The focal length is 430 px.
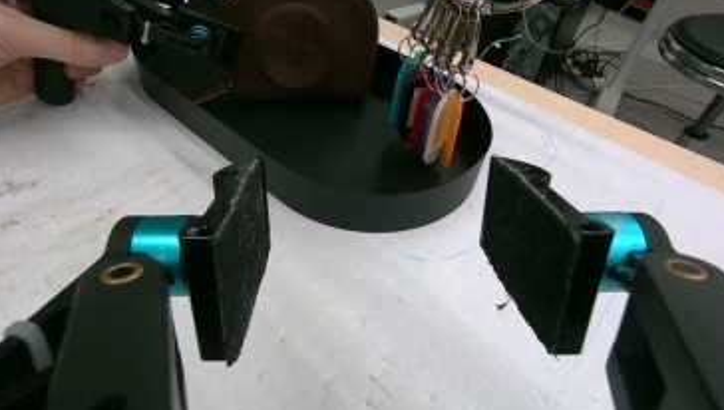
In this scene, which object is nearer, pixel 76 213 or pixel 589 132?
pixel 76 213

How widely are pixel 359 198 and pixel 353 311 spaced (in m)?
0.06

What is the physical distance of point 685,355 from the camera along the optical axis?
0.186 ft

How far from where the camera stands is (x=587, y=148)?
0.32m

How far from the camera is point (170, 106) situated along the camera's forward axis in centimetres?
29.6

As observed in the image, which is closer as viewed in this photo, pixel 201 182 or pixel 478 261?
pixel 478 261

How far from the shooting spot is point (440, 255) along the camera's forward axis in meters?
0.24

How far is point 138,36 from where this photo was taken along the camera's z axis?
0.25m

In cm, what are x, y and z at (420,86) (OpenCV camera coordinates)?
(3.5, -7.1, 26.4)

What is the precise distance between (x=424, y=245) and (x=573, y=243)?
0.17m

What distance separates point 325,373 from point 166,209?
0.13 m

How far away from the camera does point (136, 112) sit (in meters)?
0.30

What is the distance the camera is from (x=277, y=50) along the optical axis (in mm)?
296

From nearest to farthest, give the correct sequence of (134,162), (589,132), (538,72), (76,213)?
(76,213) → (134,162) → (589,132) → (538,72)

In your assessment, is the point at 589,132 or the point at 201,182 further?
the point at 589,132

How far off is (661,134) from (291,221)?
1719mm

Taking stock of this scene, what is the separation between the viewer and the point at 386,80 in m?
0.35

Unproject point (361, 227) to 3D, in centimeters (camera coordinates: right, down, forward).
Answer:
(-0.1, 1.3, 24.1)

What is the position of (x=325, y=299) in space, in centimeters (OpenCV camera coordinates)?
(-1.8, 4.6, 21.0)

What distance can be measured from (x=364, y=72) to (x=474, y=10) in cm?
11.2

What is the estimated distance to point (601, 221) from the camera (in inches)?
3.10

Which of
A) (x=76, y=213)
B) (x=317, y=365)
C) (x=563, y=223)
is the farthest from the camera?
(x=76, y=213)

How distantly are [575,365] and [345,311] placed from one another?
0.354 feet
